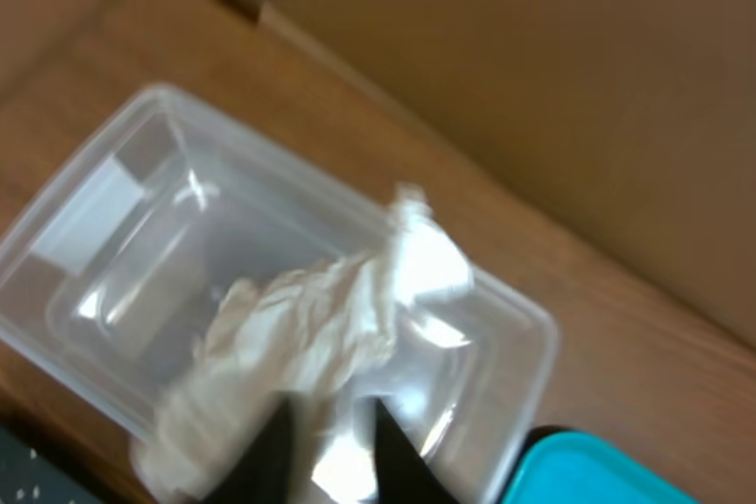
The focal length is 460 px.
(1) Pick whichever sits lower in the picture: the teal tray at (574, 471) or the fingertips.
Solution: the teal tray at (574, 471)
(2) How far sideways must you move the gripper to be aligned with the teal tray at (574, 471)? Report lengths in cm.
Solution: right: 18.7cm
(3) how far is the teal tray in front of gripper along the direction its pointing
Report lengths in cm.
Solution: 17.0cm
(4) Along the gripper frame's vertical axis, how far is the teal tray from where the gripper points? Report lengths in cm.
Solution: down: 23.4cm
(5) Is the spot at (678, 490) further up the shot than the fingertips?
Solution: no
